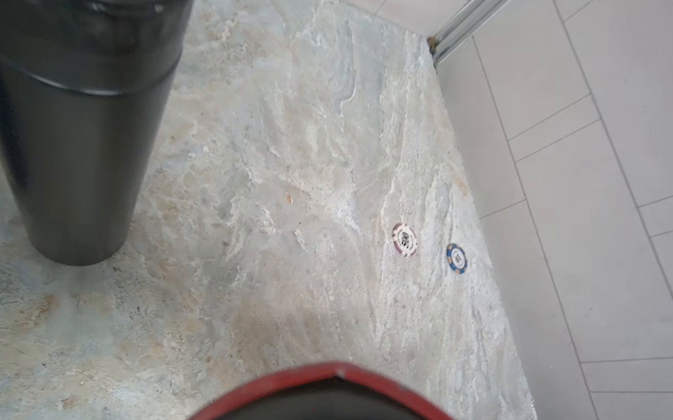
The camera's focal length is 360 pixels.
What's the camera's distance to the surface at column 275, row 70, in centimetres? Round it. Approximately 42cm.
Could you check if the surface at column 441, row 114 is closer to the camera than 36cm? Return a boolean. False
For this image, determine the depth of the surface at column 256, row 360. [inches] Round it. Roughly 11in.
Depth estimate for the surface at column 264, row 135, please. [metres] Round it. 0.38m.
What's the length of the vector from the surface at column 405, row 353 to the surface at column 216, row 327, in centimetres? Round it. The distance is about 21cm.
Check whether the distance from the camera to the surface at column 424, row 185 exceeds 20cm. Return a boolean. True
